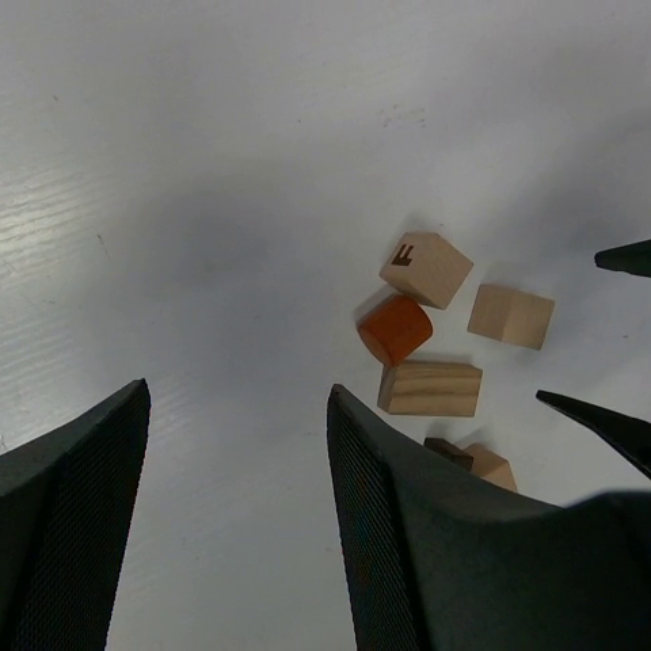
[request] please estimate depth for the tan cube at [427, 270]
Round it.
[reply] 27 centimetres.
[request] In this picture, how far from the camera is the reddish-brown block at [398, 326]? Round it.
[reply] 28 centimetres.
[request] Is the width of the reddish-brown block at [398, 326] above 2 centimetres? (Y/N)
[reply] Y.
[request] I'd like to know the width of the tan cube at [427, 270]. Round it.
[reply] 4 centimetres.
